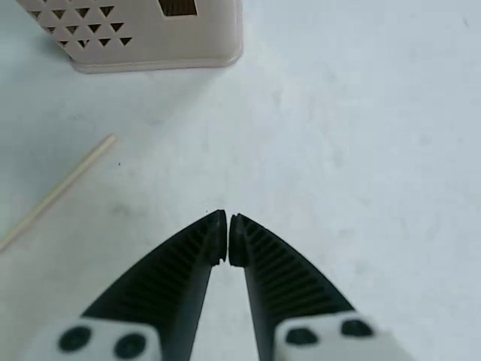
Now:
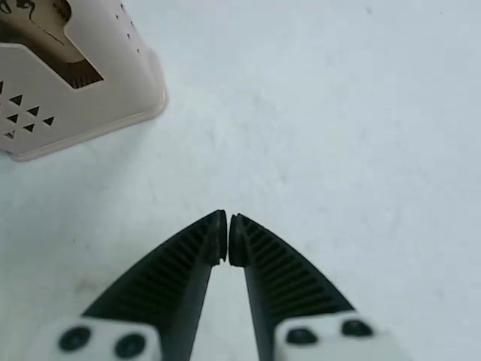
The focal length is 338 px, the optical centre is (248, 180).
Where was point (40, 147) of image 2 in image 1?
[105, 64]
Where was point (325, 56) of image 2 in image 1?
[409, 54]
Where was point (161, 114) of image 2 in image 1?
[231, 66]
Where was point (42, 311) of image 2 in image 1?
[74, 222]
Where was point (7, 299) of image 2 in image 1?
[41, 202]
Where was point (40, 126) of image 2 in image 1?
[114, 43]
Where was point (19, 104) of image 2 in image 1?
[106, 14]
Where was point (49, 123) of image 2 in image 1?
[124, 43]
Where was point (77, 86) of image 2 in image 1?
[168, 14]
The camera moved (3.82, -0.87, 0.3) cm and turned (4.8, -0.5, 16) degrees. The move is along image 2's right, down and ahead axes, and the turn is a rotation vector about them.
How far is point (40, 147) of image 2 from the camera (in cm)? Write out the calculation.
In image 1: (105, 64)
Lens distortion: small
Corrected for the turn = (105, 64) rotated by (-4.8, 0.5, -16) degrees = (89, 137)
Shift in x = 89 − 40 = 49 px
Pixels from centre = 89 − 248 = -159 px
Depth = (focal length × move right − pixels from centre × move ahead) ÷ shift = (338 × 3.82 − (-159) × 0.3) ÷ 49 = (1291.16 − (-47.7)) ÷ 49 = 1338.86 ÷ 49 = 27.3 cm
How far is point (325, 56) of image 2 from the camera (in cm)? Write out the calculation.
In image 1: (409, 54)
Lens distortion: small
Corrected for the turn = (409, 54) rotated by (-4.8, 0.5, -16) degrees = (371, 46)
Shift in x = 371 − 325 = 46 px
Pixels from centre = 371 − 248 = 123 px
Depth = (focal length × move right − pixels from centre × move ahead) ÷ shift = (338 × 3.82 − 123 × 0.3) ÷ 46 = (1291.16 − 36.9) ÷ 46 = 1254.26 ÷ 46 = 27.3 cm
